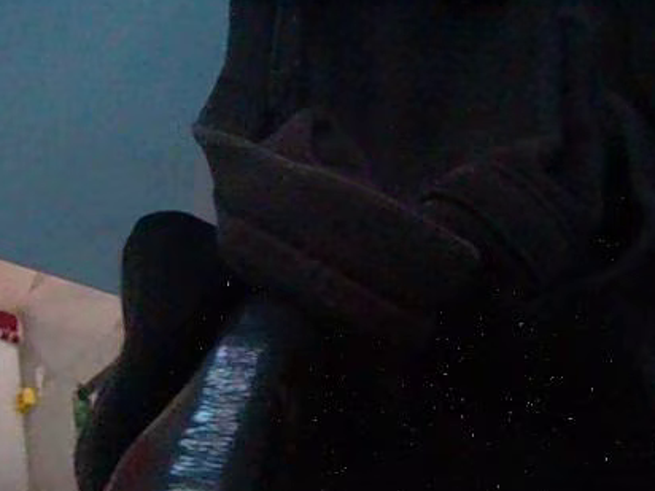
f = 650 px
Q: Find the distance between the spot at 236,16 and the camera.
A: 4.9 inches
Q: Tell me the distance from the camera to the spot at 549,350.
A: 3.1 inches
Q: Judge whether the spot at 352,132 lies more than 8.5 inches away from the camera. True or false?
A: False
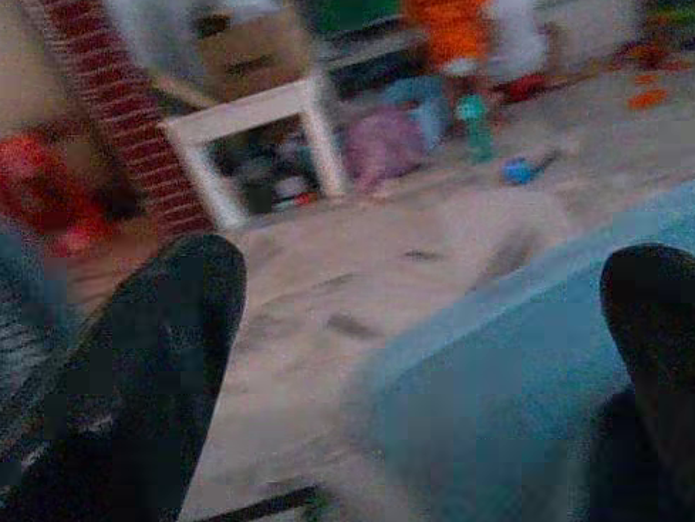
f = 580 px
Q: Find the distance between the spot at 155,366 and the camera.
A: 2.7 inches
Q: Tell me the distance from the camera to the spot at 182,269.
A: 3.2 inches
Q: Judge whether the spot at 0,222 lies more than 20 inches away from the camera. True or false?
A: False
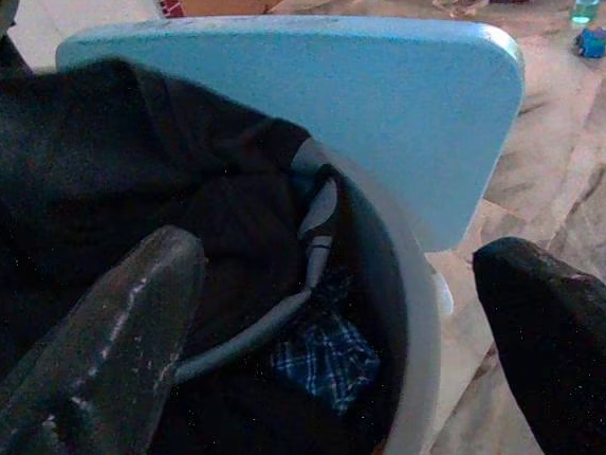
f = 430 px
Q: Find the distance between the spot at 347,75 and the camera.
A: 11.6 inches
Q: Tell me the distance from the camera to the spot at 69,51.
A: 14.4 inches
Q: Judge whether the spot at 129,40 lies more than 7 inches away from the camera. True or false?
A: True
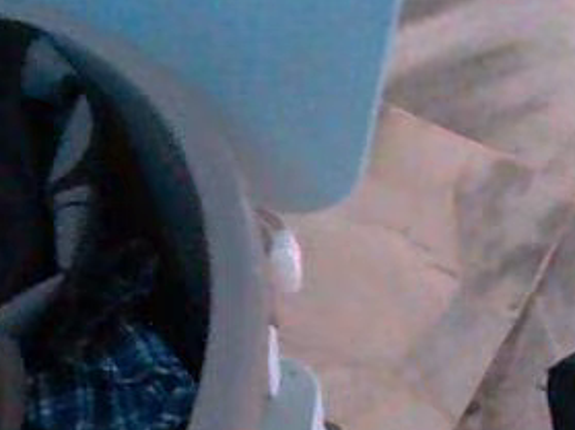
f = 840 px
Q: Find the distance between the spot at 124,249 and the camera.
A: 11.6 inches
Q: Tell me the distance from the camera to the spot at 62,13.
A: 12.7 inches
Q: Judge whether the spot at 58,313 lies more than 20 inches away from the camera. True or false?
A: False
